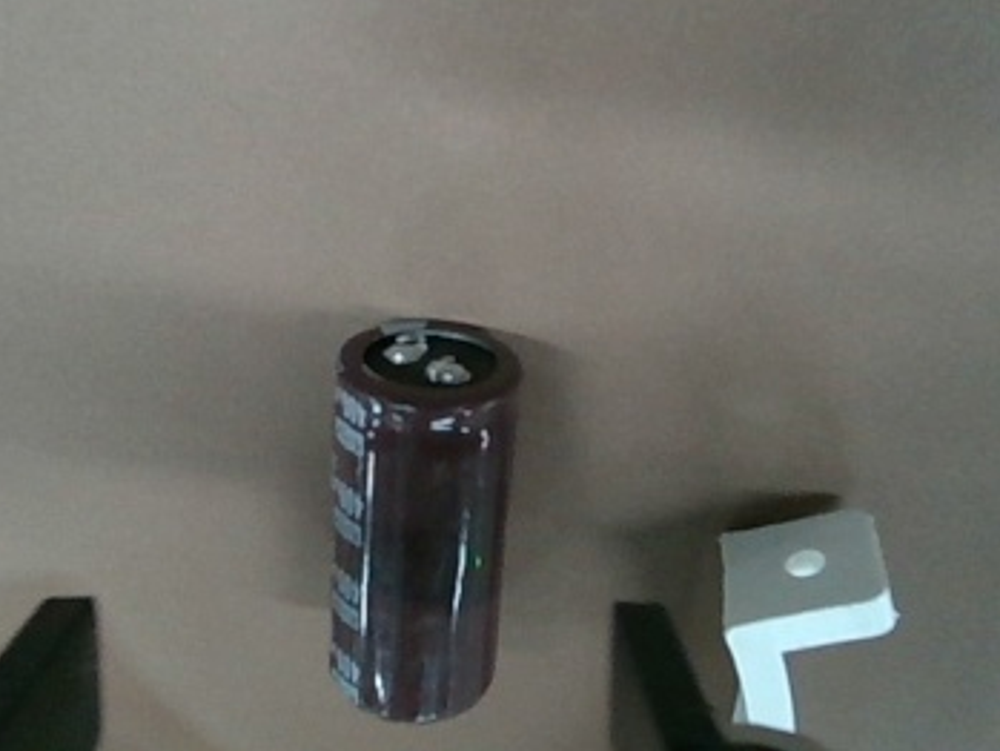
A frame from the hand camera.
Prompt: need width of the dark cylindrical capacitor seen at (422, 465)
Report lengths in inches. Return JSON.
Response: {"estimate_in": 1.0}

Prompt: From the image, estimate how long the dark cylindrical capacitor seen at (422, 465) really is. Report lengths in inches. Return JSON.
Response: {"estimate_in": 2.6}

Prompt: If I'm looking through this camera, how far away is the dark cylindrical capacitor seen at (422, 465) in inches? Return JSON.
Response: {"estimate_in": 6.7}

